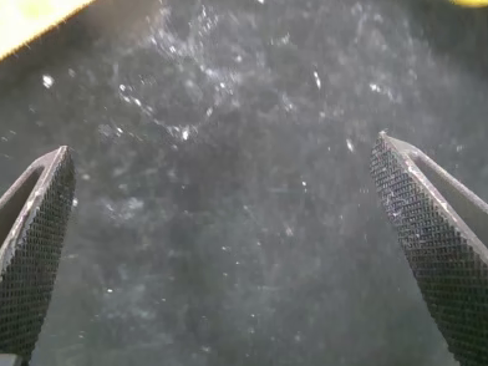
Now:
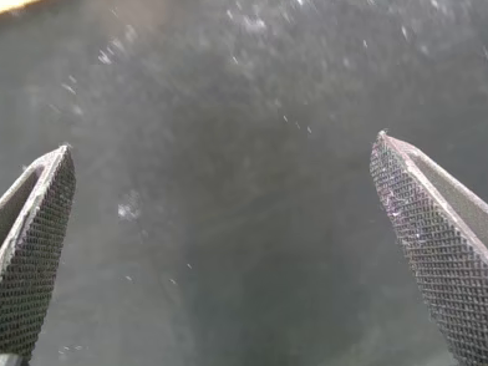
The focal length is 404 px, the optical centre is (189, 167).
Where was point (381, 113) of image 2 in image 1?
[365, 300]
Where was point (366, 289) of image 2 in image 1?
out of view
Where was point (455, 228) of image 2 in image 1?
on the gripper
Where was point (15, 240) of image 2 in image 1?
on the gripper
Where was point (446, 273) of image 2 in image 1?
on the gripper
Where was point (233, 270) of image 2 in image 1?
out of view
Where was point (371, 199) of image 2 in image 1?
out of view
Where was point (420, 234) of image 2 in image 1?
on the gripper
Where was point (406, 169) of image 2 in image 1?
on the gripper
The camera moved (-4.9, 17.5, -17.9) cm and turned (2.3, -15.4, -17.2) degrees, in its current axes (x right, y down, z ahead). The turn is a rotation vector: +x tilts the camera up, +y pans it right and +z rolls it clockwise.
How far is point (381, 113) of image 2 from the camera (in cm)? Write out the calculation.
In image 1: (365, 300)
Lens distortion: small
Corrected for the turn = (365, 300) rotated by (-2.3, 15.4, 17.2) degrees = (455, 414)
Disparity in y = 414 − 113 = 301 px
Pixels from centre = 414 − 167 = 247 px
Depth = (focal length × move down − pixels from centre × move ahead) ÷ disparity = (404 × 17.5 − 247 × (-17.9)) ÷ 301 = (7070 − (-4421.3)) ÷ 301 = 11491.3 ÷ 301 = 38.2 cm
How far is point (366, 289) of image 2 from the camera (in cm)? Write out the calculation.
In image 1: out of view, so can't triangulate
Estimated depth ≈ 32.8 cm
